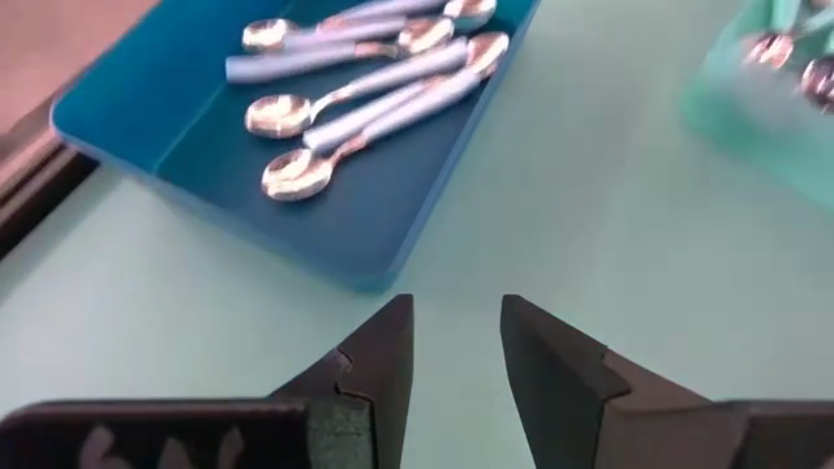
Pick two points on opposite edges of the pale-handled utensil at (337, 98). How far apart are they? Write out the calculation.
Physical size ~ 15.2 cm
Opposite edges: (247, 126), (465, 59)
Size in the image = sqrt((465 - 247)**2 + (126 - 59)**2) = 228 px
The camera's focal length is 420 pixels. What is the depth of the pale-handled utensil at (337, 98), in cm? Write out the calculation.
Distance = focal length * physical size / size in the image = 420 * 15.2 / 228 = 28.0 cm
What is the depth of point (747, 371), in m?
0.23
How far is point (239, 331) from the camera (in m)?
0.23
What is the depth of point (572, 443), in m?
0.07
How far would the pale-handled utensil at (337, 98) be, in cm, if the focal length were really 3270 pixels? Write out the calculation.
Distance = focal length * physical size / size in the image = 3270 * 15.2 / 228 = 218.0 cm
